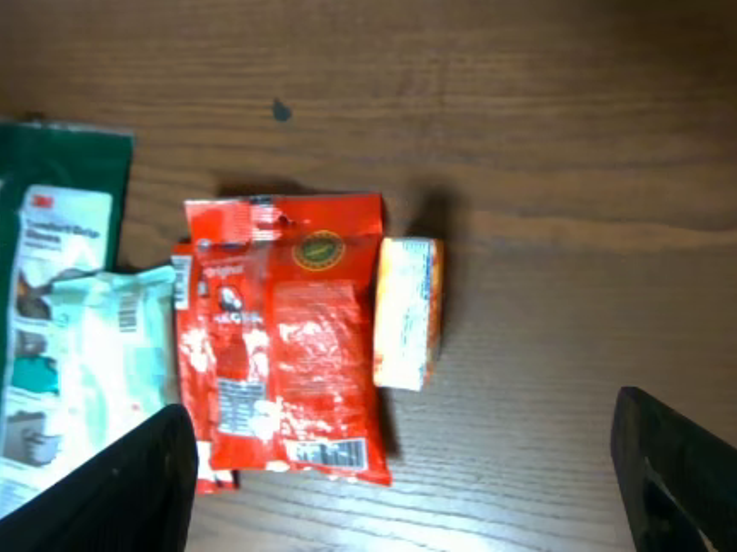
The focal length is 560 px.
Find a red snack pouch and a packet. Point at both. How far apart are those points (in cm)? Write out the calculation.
Red snack pouch: pixel (287, 247), depth: about 31.3 cm
Packet: pixel (38, 179), depth: about 36.2 cm
Difference across the image: about 18.0 cm
Depth difference = 36.2 - 31.3 = 4.9 cm
Distance = sqrt(difference across the image^2 + depth difference^2) = sqrt(18.0^2 + 4.9^2) = 18.7 cm
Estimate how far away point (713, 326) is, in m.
0.289
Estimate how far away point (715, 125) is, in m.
0.290
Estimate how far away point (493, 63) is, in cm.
31.3
